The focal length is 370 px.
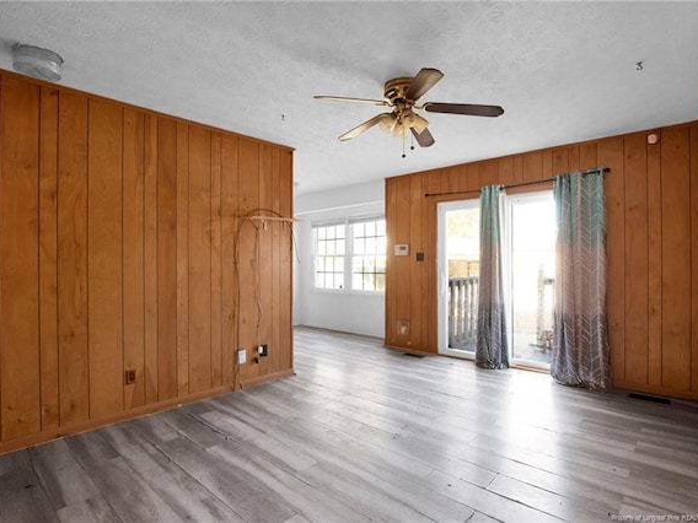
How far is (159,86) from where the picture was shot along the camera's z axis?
2734 millimetres

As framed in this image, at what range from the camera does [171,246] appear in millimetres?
3295

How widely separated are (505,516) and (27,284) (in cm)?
327

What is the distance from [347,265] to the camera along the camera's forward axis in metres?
6.82

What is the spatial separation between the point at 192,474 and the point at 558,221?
4.04 meters

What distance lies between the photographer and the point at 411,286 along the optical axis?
542 centimetres

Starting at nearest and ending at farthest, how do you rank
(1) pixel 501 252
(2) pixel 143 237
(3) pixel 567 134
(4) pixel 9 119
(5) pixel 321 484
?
(5) pixel 321 484, (4) pixel 9 119, (2) pixel 143 237, (3) pixel 567 134, (1) pixel 501 252

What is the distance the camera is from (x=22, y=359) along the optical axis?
100 inches

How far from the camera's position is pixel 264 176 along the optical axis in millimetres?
4015

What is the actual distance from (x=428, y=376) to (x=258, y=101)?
3.22 meters

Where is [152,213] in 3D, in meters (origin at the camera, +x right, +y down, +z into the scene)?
(-1.66, -0.41, 3.18)

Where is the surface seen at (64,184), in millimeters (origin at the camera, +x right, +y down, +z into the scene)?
(-2078, -561, 2742)

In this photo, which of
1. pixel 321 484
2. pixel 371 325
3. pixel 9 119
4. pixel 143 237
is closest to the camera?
pixel 321 484

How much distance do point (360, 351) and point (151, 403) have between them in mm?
2806

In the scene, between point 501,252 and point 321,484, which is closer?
point 321,484

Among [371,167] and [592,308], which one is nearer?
[592,308]

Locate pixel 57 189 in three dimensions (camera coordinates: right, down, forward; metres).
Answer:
(-2.11, -0.52, 2.71)

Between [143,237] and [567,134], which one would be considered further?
[567,134]

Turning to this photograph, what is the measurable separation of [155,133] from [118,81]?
571 mm

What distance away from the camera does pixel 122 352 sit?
3.00m

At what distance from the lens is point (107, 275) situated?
9.61ft

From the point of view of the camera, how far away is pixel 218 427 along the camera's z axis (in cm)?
287

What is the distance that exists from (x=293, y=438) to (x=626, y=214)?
3.78 meters
